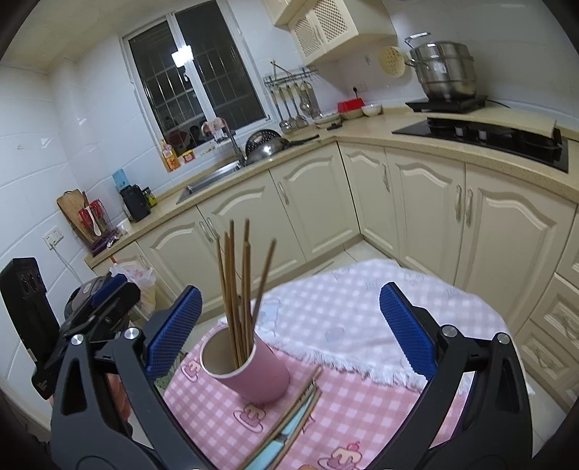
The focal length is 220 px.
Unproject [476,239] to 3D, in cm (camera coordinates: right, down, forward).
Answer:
(63.9, 5.9, 57.7)

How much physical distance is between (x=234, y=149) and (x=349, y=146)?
790 mm

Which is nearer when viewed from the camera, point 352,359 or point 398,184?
point 352,359

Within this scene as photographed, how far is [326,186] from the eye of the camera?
1312 millimetres

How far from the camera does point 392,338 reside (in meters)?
0.265

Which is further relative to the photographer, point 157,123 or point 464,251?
point 157,123

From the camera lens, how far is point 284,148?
4.154ft

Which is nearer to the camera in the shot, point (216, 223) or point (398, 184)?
point (398, 184)

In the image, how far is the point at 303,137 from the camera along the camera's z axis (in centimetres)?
139.8

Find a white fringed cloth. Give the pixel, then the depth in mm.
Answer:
(362, 325), 304 mm

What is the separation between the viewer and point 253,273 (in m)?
1.366

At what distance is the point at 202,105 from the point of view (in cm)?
145.9

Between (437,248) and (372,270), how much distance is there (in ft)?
2.082

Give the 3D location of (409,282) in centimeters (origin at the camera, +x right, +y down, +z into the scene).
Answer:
(20.0, 10.2, 33.1)

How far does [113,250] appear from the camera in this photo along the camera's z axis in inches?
39.14

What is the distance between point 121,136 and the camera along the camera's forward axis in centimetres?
121.2

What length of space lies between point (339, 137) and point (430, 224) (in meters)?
0.676

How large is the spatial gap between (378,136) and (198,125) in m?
1.326
